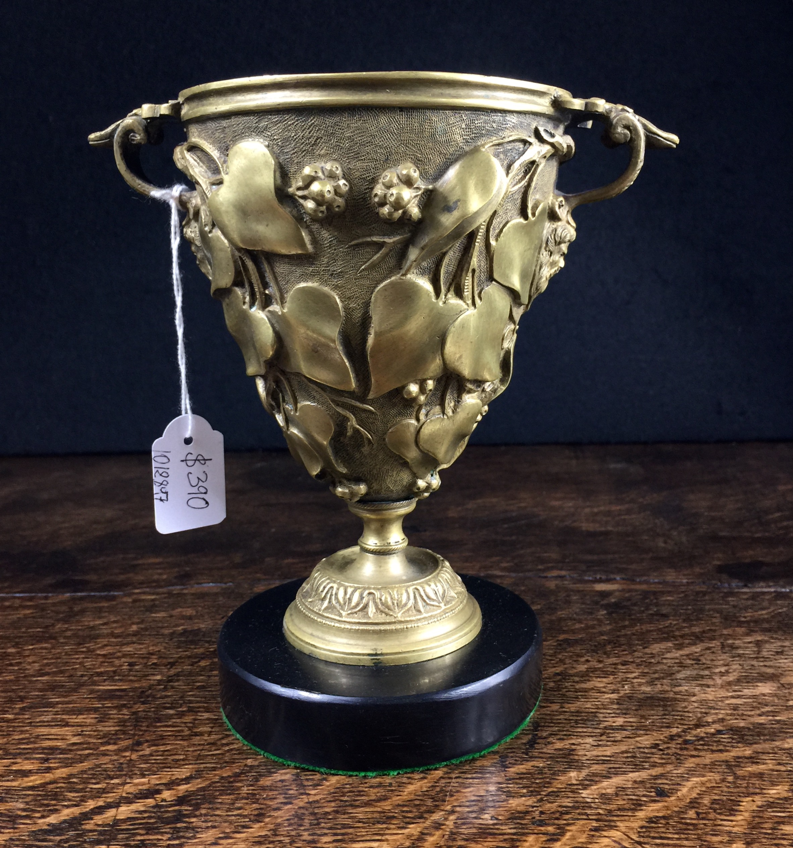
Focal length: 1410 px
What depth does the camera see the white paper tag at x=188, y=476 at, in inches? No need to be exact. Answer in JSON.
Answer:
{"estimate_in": 16}
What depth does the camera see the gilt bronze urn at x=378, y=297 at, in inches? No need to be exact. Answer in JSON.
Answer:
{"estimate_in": 14}
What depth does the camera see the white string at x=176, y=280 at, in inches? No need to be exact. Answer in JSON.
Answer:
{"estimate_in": 16}
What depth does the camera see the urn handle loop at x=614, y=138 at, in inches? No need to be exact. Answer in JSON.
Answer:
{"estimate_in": 15}
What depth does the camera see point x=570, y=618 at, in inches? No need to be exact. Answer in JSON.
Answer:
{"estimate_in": 18}
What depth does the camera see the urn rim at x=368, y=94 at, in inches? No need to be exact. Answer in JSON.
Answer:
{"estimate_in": 13}
